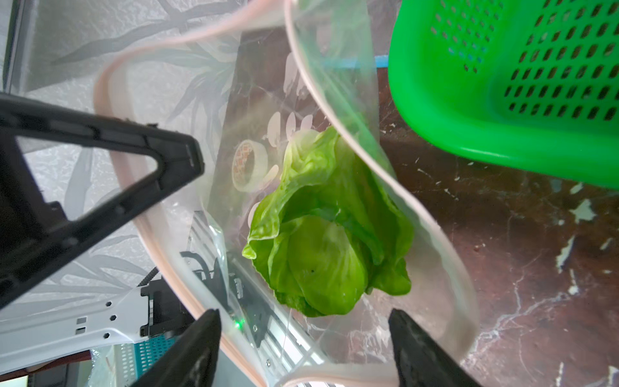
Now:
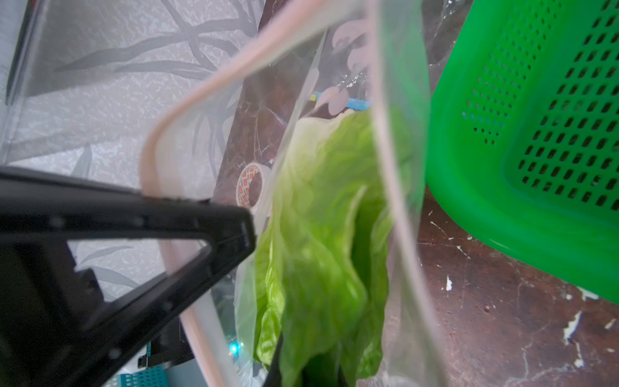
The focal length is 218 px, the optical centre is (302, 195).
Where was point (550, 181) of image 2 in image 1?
[539, 102]
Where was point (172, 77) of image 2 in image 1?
[165, 65]
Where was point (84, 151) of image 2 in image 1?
hidden
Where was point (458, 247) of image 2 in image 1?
[446, 190]
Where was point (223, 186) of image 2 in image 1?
[221, 170]
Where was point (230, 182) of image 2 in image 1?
[227, 164]
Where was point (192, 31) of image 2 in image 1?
[181, 17]
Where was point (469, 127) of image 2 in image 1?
[442, 46]
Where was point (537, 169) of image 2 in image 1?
[525, 92]
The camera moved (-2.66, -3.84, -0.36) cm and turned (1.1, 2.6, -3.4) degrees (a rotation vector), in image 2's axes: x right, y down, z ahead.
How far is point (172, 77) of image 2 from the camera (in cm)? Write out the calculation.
In image 1: (165, 65)
Lens distortion: small, but non-square pixels can throw off triangulation
Depth ≈ 51.0 cm
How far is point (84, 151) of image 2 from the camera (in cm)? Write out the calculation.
In image 1: hidden, so can't triangulate
Depth ≈ 44.9 cm
